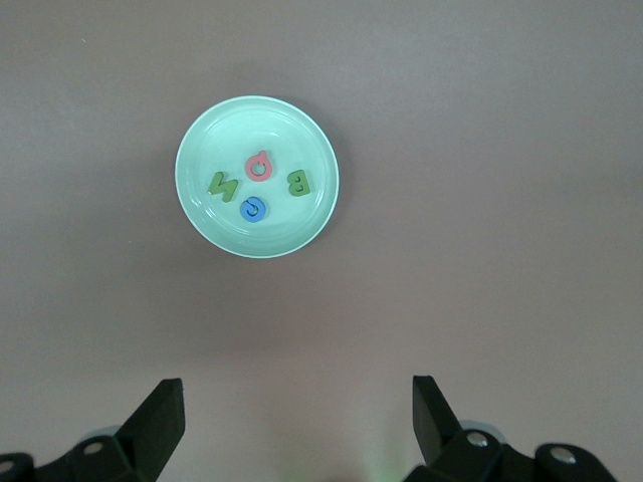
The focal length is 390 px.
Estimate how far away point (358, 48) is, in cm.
44.5
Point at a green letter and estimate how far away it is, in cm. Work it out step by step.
Pixel: (297, 181)
Edge pixels: (293, 171), (301, 195)
Span in the image = √((301 - 293)² + (195 - 171)²) = 25 px
True span ≈ 3.1 cm
Distance from the camera = focal length × true span / span in the image = 390 × 3.1 / 25 = 48.4 cm
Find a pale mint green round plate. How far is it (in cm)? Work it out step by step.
Pixel: (228, 143)
Edge pixels: (176, 177), (338, 177)
Span in the image = 338 - 176 = 162 px
True span ≈ 19.5 cm
Distance from the camera = focal length × true span / span in the image = 390 × 19.5 / 162 = 46.9 cm
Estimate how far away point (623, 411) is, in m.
0.610
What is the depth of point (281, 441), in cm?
62.3
